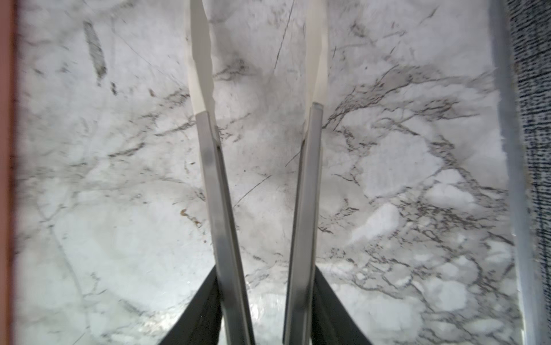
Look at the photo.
(1) Which is further into the scene, the surface at 246,314 or the surface at 295,170? Use a full sentence.
Solution: Seen from the camera, of the surface at 246,314 and the surface at 295,170 the further one is the surface at 295,170.
(2) Looking at this photo, what's the depth of the surface at 178,57? Use a full sentence.
Solution: The distance from the camera to the surface at 178,57 is 14.6 cm.
(3) Work out how far the surface at 295,170 is from the surface at 127,144. Use a full sentence.
Solution: Taking depth into account, the surface at 295,170 and the surface at 127,144 are 13.0 cm apart.
